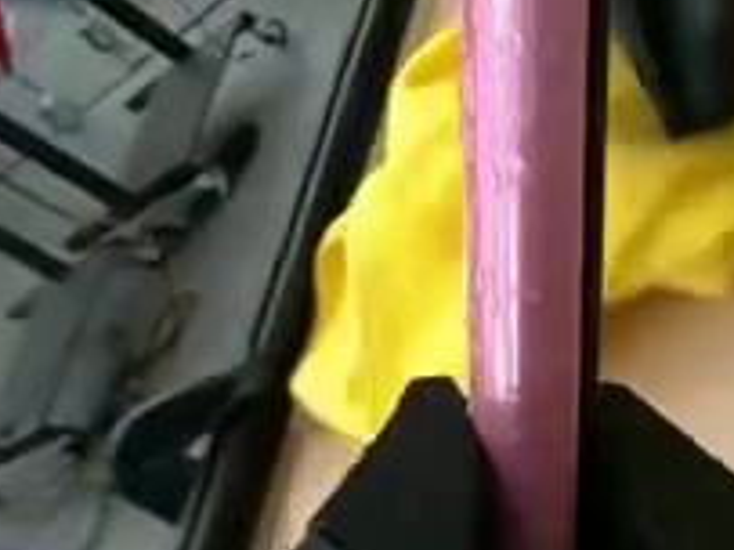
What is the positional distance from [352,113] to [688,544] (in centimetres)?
46.9

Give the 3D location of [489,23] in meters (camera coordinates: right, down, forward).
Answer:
(0.008, -0.017, 0.077)

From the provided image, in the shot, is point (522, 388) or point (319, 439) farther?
point (319, 439)

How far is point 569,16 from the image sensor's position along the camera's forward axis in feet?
0.25

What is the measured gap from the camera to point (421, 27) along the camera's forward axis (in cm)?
55.4

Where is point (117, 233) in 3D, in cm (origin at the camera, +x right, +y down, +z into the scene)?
(-64.2, -11.0, 306.0)

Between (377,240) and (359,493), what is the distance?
0.936 feet

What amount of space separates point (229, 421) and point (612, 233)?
199mm

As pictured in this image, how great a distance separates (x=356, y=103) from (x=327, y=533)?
472 mm

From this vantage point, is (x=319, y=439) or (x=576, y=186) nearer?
(x=576, y=186)

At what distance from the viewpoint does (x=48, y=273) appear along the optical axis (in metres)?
3.26

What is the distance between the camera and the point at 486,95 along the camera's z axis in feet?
0.26

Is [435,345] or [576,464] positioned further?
[435,345]

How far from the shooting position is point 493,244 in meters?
0.08

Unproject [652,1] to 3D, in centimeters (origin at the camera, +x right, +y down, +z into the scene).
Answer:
(6.6, -6.3, 26.5)

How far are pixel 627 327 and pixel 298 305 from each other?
7.44 inches

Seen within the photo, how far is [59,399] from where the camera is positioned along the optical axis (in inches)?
111.43

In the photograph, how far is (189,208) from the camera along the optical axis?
3.05 meters

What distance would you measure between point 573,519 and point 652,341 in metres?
0.23

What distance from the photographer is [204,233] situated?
2.94 meters

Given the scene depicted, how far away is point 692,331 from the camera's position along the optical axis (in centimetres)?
30.0
